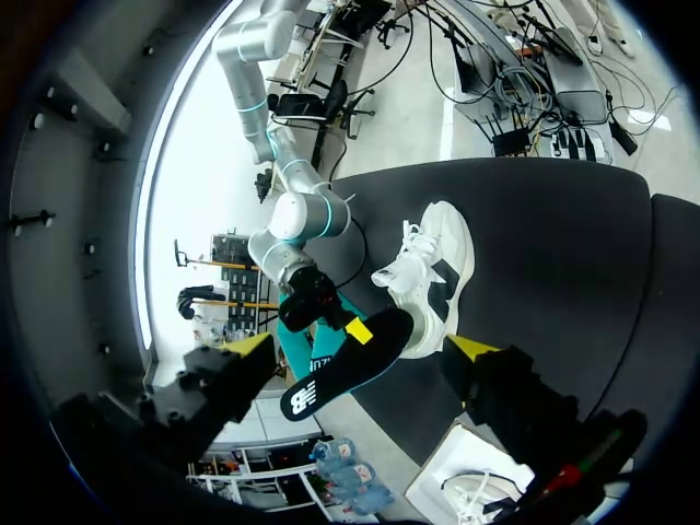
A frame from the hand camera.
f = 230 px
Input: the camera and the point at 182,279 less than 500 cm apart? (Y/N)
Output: Y
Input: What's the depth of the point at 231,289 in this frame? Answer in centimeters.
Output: It's roughly 263.6 cm from the lens.
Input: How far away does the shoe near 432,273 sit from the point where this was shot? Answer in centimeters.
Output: Depth: 35.9 cm.
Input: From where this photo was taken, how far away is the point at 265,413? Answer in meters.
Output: 2.525 m from the camera.
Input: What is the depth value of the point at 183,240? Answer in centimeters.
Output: Looks like 252.6 cm.
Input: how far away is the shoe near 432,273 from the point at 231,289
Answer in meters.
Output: It's about 2.875 m.
